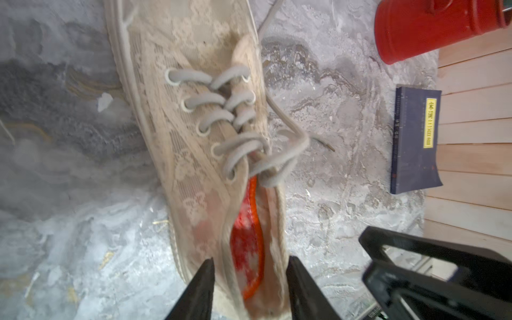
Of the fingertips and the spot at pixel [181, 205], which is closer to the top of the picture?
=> the spot at pixel [181, 205]
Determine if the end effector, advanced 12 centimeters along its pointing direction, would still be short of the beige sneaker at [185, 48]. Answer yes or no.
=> no
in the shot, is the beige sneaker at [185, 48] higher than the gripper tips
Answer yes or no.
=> yes
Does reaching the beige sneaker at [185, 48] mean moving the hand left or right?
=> left
